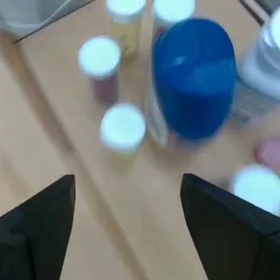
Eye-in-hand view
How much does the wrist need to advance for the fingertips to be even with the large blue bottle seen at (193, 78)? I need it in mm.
28

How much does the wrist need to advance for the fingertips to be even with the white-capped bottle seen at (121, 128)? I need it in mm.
46

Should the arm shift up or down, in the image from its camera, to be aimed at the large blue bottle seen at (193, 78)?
up

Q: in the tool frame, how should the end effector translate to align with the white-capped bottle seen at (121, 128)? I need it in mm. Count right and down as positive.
(-1, -10)

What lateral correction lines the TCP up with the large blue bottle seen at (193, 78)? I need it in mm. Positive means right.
32

